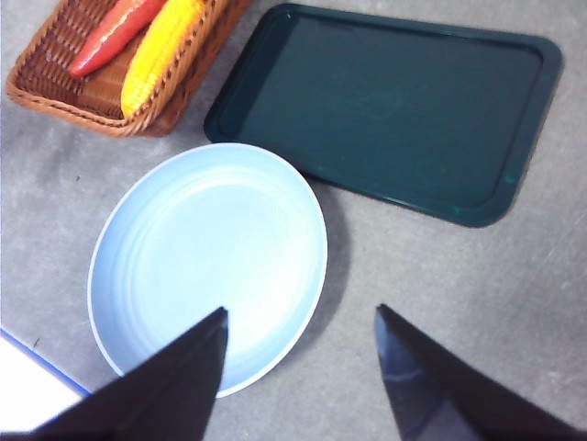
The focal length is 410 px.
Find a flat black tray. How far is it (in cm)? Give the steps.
Position in the image: (385, 110)
Opposite edges: (242, 51), (536, 142)
Apparent size = √((536 - 242)² + (142 - 51)²) = 308 px
True size ≈ 26.8 cm
Depth = focal length · true size / apparent size = 410 · 26.8 / 308 = 35.7 cm
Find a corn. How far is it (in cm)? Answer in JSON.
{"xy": [158, 54], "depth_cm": 35.2}
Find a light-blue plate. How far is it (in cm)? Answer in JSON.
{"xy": [206, 262], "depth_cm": 33.7}
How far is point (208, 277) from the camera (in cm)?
33.1
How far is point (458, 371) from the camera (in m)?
0.08
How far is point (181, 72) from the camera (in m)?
0.34
